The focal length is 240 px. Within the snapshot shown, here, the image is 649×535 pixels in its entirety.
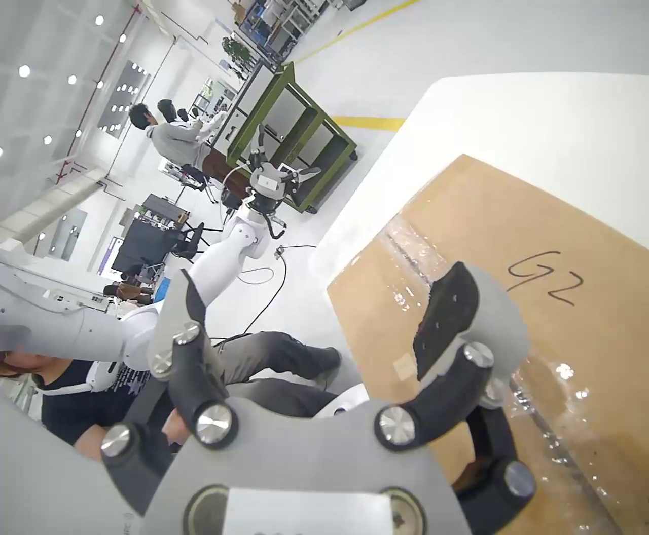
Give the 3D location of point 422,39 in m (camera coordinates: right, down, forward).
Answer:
(0.890, -1.765, 1.788)

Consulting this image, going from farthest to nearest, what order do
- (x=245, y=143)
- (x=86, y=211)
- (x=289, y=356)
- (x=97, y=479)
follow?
1. (x=86, y=211)
2. (x=245, y=143)
3. (x=289, y=356)
4. (x=97, y=479)

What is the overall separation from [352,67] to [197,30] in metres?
4.969

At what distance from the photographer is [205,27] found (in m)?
5.128

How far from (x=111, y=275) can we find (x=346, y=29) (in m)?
6.219

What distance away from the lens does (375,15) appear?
2693 millimetres

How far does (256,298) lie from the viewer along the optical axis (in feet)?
6.931

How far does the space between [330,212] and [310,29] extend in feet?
19.289

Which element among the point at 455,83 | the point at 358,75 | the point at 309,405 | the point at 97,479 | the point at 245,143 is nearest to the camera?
the point at 97,479

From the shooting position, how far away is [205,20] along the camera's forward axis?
5049 mm

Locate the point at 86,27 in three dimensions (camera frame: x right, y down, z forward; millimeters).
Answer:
(-4121, -4343, 3954)

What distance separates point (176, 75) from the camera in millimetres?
5343

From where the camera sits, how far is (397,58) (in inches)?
76.87

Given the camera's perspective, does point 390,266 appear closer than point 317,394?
Yes

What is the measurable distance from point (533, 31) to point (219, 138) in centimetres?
191.0

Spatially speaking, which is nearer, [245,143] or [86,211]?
[245,143]

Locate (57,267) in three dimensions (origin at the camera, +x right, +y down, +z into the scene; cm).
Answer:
(-487.4, 12.3, 449.0)

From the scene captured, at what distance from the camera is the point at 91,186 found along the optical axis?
4861 mm

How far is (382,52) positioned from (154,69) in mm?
5596

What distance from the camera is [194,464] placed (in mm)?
51

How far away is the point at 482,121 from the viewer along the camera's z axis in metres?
0.427

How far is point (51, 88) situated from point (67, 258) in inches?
125.17
